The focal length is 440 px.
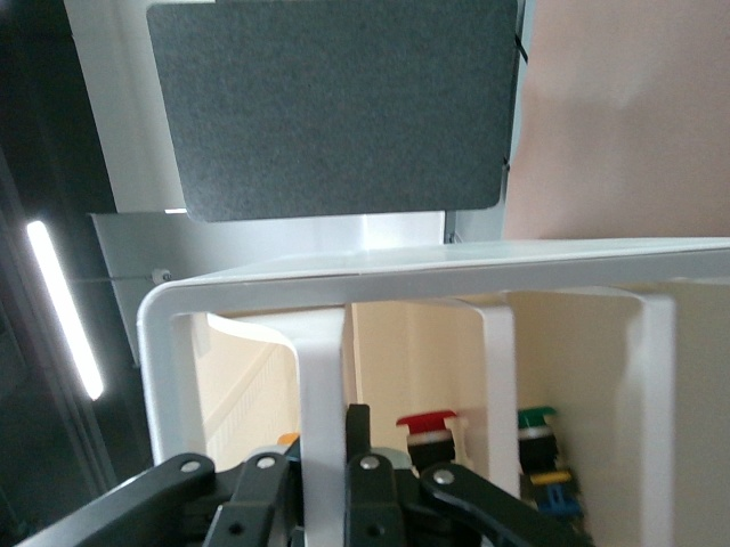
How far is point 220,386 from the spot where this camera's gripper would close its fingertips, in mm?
83

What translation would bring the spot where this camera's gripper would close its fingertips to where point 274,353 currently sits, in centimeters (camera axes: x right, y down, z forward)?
(-5.7, -0.8, 15.1)

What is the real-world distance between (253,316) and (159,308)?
0.035 meters

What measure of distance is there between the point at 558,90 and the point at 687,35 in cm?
17.7

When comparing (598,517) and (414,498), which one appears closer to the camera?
(414,498)

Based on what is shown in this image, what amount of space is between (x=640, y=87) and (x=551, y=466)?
27.7 centimetres

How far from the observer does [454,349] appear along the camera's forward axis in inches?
9.88

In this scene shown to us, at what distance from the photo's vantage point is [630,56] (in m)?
0.332

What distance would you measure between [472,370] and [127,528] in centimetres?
15.3

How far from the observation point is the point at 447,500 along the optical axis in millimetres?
102

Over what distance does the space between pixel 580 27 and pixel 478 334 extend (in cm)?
36.5

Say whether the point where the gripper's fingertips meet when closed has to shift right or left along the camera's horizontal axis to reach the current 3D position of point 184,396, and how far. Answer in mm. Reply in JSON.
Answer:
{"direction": "left", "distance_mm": 61}

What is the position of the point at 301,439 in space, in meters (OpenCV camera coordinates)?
(-0.019, 0.045, 0.123)

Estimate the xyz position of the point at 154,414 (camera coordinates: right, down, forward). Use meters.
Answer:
(-0.082, 0.052, 0.168)

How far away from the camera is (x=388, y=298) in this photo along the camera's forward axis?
0.167 meters

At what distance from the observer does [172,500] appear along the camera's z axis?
10.2cm

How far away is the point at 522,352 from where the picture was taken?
0.325m

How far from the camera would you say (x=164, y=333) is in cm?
16.4

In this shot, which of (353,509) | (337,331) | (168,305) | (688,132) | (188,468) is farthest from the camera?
(688,132)

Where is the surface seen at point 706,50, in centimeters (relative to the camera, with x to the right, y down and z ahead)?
(20.1, -13.6, 26.2)

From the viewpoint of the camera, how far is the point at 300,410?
0.124 m

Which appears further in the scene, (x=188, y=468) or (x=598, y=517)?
(x=598, y=517)

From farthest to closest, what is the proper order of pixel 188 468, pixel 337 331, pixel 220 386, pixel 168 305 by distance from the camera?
pixel 220 386
pixel 168 305
pixel 337 331
pixel 188 468

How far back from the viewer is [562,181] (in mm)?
448

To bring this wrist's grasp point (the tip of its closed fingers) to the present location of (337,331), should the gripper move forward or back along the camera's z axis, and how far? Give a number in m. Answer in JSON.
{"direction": "back", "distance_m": 0.026}

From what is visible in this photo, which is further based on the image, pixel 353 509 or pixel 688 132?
pixel 688 132

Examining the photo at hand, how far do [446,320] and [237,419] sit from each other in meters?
0.130
